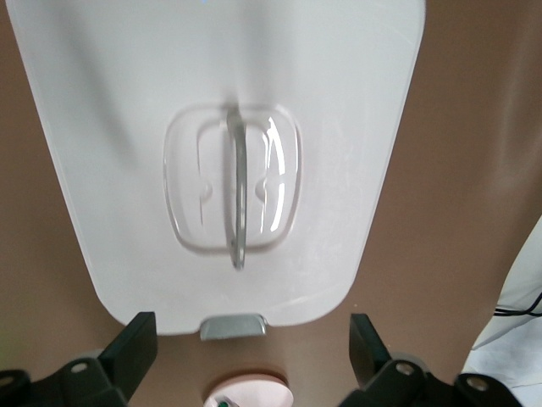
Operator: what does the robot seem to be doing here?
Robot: reaching for the white lid
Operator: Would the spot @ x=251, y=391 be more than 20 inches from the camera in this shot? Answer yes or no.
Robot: yes
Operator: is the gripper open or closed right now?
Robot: it's open
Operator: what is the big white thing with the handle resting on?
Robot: it's resting on a brown surface.
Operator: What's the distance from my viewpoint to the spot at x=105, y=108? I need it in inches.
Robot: Somewhere near 7.7 inches.
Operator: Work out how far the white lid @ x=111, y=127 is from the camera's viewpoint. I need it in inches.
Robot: Approximately 8.0 inches.
